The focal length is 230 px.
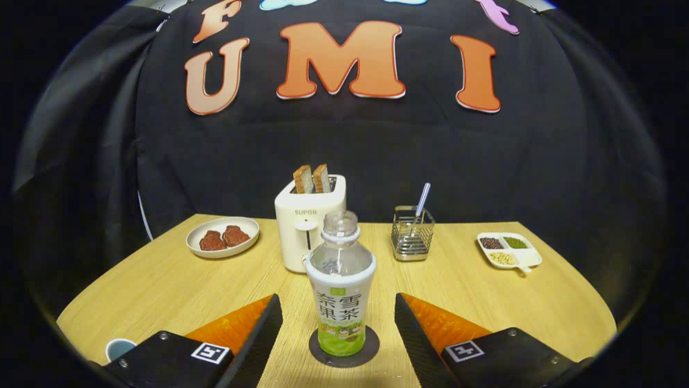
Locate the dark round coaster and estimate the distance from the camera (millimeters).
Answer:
(367, 353), 215 millimeters

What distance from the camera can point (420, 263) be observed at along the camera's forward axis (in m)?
0.44

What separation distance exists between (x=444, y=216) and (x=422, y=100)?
39.2cm

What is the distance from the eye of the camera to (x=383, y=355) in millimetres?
217

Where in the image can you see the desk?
(167, 287)

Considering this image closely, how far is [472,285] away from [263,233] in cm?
53.0

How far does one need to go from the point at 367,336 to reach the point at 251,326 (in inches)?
8.78

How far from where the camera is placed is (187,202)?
779mm

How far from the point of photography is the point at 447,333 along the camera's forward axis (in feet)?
0.27

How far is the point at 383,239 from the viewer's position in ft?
1.86

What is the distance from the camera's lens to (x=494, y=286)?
32.4 centimetres

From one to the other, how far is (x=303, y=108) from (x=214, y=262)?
1.704 ft

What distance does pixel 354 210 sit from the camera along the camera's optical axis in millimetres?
667

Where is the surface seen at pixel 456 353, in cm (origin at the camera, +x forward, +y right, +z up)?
(5.8, 4.5, -7.0)

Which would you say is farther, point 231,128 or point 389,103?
point 231,128

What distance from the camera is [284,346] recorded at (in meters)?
0.23

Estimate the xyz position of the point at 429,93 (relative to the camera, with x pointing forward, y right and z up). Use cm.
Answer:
(53.7, 23.3, 32.0)

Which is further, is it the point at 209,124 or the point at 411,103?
the point at 209,124

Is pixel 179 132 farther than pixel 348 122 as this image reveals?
Yes
